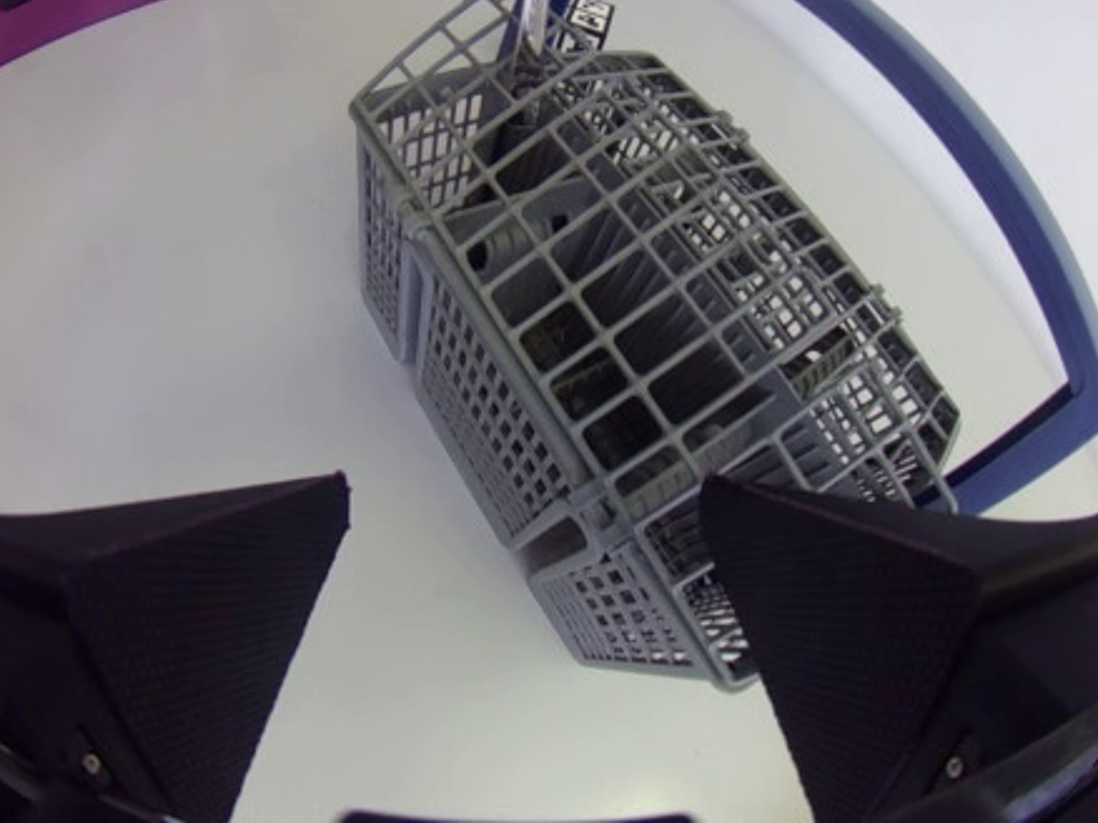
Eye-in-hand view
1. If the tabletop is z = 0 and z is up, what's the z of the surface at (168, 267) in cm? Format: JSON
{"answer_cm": 0.0}
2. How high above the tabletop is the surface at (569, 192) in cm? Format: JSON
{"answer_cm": 11.6}
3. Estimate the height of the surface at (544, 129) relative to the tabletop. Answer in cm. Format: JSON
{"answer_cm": 12.5}
